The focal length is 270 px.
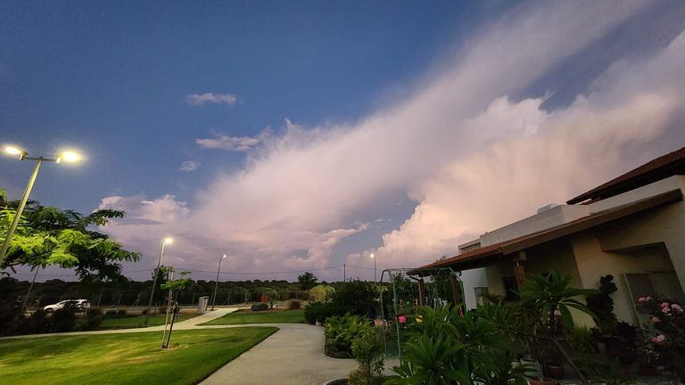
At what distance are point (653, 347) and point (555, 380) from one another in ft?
7.46

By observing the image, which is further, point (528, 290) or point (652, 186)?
point (652, 186)

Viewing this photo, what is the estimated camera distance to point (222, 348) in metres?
13.2

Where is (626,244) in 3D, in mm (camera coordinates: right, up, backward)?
(9053, -1663, -8695)

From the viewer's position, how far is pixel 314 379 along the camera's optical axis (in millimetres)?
8461

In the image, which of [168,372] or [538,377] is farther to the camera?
[168,372]

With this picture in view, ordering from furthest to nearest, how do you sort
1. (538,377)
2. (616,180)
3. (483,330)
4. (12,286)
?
1. (12,286)
2. (616,180)
3. (538,377)
4. (483,330)

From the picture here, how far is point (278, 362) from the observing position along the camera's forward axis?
10734 millimetres

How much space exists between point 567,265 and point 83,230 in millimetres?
28835

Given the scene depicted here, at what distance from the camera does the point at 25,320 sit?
21.9m

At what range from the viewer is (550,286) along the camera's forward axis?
342cm

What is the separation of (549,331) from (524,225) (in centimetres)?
1362

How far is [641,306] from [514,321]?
26.6 feet

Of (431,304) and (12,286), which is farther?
(12,286)

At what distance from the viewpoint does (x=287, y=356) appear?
11.8m

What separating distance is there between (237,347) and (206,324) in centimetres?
1361

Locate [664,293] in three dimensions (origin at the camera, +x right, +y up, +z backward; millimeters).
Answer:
(10247, -3226, -8695)

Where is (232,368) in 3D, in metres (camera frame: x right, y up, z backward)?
(-3.99, -6.39, -9.89)

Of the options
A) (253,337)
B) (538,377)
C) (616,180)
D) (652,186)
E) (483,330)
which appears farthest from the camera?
(253,337)

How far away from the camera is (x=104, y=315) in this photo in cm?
3003

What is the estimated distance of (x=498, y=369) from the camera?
3465 mm

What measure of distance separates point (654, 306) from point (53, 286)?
83887mm

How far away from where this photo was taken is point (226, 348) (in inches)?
527
